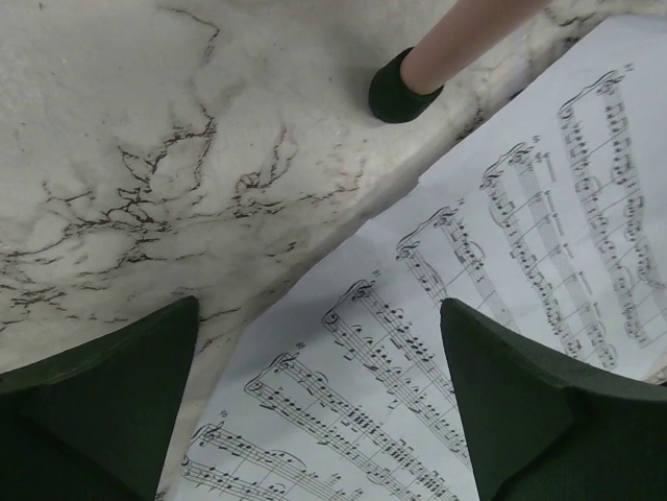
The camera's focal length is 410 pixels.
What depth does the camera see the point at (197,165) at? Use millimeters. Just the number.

135

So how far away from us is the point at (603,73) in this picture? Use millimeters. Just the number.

174

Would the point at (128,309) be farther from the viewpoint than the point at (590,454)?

yep

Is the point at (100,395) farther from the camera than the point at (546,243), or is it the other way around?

point at (546,243)

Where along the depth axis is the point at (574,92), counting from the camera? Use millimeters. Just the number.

172

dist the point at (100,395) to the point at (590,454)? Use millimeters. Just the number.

94

